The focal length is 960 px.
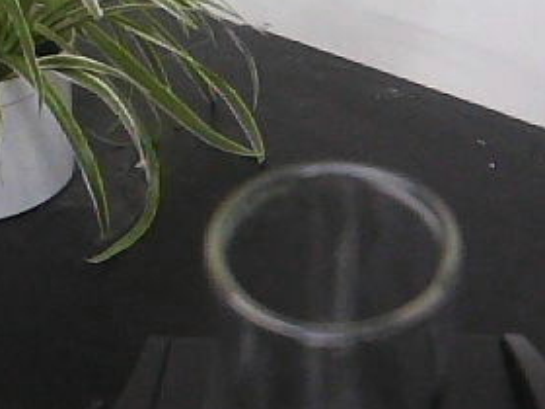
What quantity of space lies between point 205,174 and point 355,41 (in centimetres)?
25.6

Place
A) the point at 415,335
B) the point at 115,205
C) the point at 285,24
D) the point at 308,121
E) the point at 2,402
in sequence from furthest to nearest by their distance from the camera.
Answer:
1. the point at 285,24
2. the point at 308,121
3. the point at 115,205
4. the point at 2,402
5. the point at 415,335

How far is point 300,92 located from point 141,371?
33.65 inches

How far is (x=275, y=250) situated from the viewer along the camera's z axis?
0.352ft

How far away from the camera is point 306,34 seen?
104.5cm

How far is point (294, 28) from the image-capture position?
1.05 meters

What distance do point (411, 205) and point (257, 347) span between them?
29mm

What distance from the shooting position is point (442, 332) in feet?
0.30

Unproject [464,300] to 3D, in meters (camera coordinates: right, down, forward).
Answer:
(0.134, 0.067, 0.669)

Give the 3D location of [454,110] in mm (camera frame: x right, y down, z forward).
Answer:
(174, -90, 909)

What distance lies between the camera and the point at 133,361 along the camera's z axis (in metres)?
0.66

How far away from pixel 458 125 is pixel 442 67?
0.247ft

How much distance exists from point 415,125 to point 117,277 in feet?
1.05

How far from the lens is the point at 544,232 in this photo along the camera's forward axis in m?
0.74

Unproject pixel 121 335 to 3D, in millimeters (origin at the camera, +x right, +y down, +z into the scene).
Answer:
(-103, 90, 678)

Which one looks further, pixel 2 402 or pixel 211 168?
pixel 211 168

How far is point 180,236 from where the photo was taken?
76.8 centimetres

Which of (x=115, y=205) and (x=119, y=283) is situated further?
(x=115, y=205)

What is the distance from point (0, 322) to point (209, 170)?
230mm

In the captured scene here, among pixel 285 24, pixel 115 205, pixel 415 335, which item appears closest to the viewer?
pixel 415 335

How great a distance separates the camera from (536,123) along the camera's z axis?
2.871ft

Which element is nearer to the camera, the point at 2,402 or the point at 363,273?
the point at 363,273

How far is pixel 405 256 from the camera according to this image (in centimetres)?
10.4
